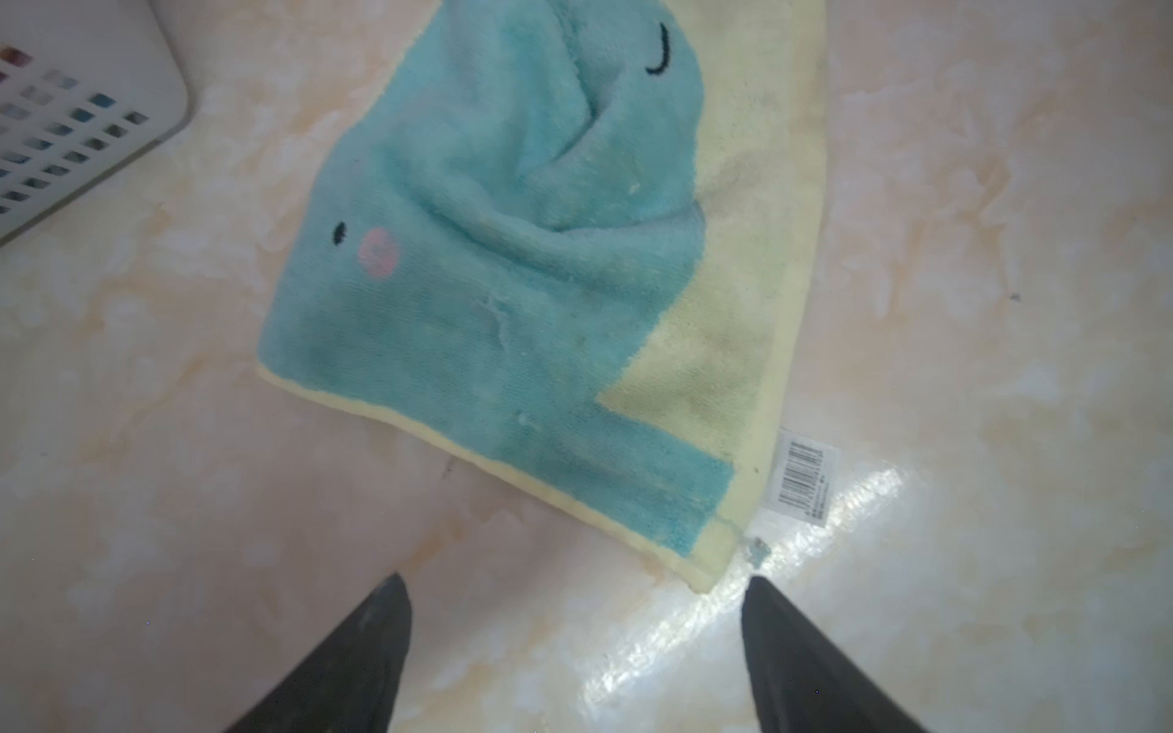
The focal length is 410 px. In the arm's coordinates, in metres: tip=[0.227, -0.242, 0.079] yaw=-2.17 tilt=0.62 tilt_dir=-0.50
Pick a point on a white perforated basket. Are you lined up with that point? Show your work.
White perforated basket: pixel (91, 82)
Spot straight below the gripper: (582, 527)
Gap right in the image ≈ -0.185 m
Gap up in the image ≈ 0.162 m
Image right, in the arm's axes = (cos(yaw), sin(yaw)) = (cos(-2.17), sin(-2.17)) = (-0.564, -0.826)
Image up, in the arm's axes = (-sin(yaw), cos(yaw)) = (0.826, -0.564)
Move = gap right · image right + gap up · image up = -0.185 · (-0.564, -0.826) + 0.162 · (0.826, -0.564) = (0.238, 0.061) m
Target = tip + move = (0.227, -0.242) + (0.238, 0.061) = (0.465, -0.181) m
Distance to move = √(0.238² + 0.061²) = 0.246 m
Lined up (within 0.02 m)? 0.246 ≥ 0.02, so no
